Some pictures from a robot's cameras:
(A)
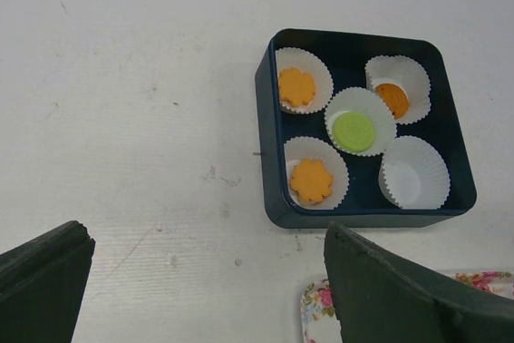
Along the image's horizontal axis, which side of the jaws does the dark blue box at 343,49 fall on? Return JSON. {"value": "right"}
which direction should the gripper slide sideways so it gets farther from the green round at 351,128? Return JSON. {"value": "left"}
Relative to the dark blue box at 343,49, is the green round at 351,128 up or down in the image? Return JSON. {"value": "down"}
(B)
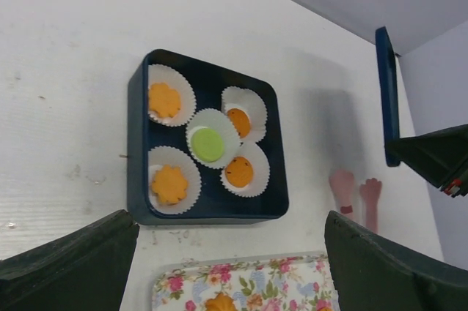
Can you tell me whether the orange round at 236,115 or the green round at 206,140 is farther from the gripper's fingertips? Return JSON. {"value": "orange round"}
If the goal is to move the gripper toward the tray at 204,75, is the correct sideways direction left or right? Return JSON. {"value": "left"}
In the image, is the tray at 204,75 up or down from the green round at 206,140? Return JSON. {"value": "up"}
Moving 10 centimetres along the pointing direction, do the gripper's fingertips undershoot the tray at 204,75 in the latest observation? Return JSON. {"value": true}
